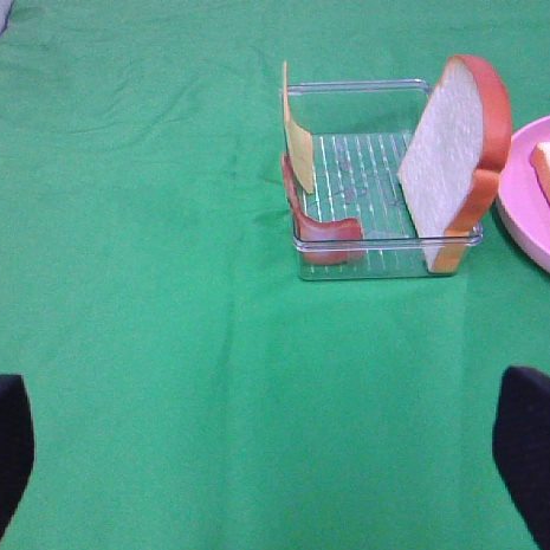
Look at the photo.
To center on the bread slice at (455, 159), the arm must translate right.
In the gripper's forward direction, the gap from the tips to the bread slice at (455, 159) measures twenty-nine centimetres.
